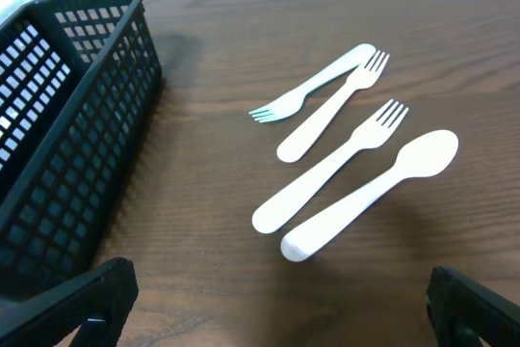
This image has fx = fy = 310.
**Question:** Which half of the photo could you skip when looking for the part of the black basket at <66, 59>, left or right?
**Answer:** right

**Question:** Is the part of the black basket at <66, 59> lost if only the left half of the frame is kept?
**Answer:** no

